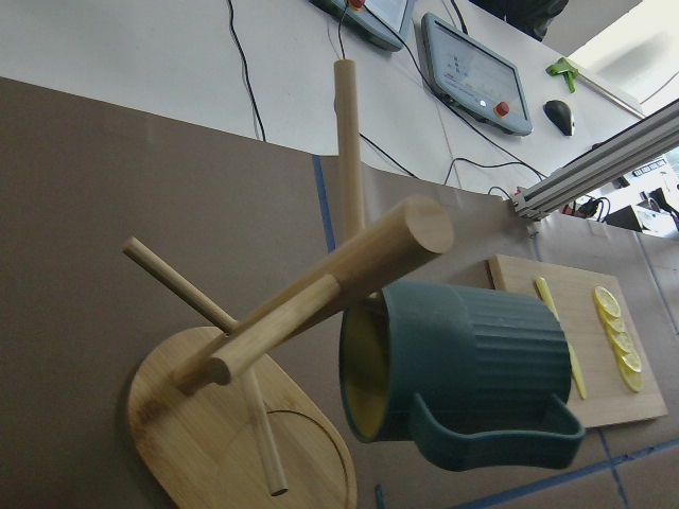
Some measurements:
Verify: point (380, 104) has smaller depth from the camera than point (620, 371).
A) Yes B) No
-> B
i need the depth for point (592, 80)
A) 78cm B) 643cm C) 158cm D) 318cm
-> C
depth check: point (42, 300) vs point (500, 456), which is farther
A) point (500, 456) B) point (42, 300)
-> B
